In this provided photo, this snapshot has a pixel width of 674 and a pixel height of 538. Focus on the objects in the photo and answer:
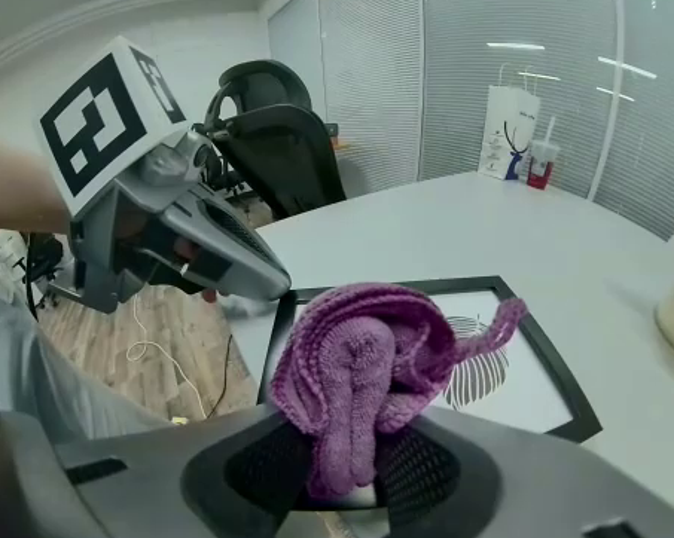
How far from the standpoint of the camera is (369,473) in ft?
0.23

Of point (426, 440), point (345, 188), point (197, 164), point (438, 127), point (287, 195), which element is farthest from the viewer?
point (345, 188)

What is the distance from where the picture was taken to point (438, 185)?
508mm

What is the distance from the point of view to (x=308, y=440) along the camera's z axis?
73 millimetres

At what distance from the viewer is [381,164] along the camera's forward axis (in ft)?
6.11

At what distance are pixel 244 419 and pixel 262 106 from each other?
63.0cm

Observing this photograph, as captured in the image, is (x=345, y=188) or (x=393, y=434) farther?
(x=345, y=188)

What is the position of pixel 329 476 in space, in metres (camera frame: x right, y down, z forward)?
(-0.004, 0.082, 0.068)

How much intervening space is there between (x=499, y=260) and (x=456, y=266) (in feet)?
0.20

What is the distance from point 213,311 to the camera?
4.198ft

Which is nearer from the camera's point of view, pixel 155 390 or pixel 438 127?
pixel 155 390

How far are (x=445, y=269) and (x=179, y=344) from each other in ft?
4.57

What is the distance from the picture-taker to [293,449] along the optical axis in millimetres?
69

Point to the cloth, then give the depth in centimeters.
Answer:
(357, 358), 7.3 centimeters

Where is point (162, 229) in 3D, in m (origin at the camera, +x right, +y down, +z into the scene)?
(-0.098, -0.024, 0.110)

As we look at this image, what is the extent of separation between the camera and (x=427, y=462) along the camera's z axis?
0.06 m

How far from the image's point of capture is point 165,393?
0.84 meters

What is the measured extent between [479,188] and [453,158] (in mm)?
1126
